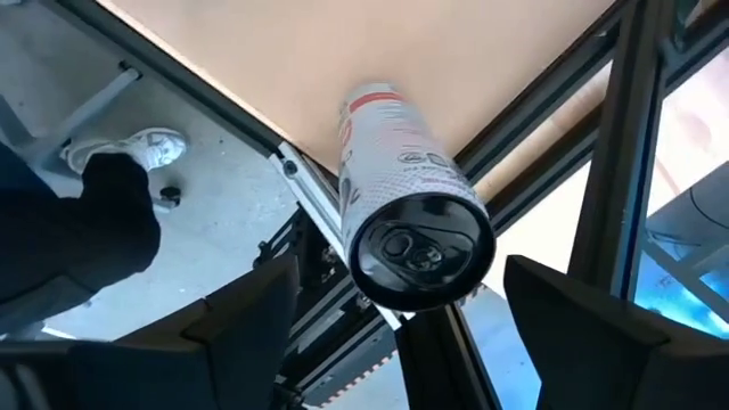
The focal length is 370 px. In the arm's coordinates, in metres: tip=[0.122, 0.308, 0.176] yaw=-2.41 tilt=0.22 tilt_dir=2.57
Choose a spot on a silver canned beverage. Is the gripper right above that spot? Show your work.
Silver canned beverage: at (418, 239)
Going straight down, the gripper lands at: (394, 222)
Gap right in the image ~ 0.009 m
Gap up in the image ~ -0.007 m
Image right, in the arm's axes = (cos(yaw), sin(yaw)) = (cos(-2.41), sin(-2.41)) = (-0.744, -0.668)
Image up, in the arm's axes = (-sin(yaw), cos(yaw)) = (0.668, -0.744)
Move = gap right * image right + gap up * image up = 0.009 * (-0.744, -0.668) + (-0.007) * (0.668, -0.744) = (-0.011, -0.001) m
Goal = tip + move = (0.122, 0.308) + (-0.011, -0.001) = (0.111, 0.307) m
Length of the move = sqrt((-0.011)**2 + (-0.001)**2) = 0.011 m
Lined up (within 0.02 m)? 0.011 < 0.02, so yes
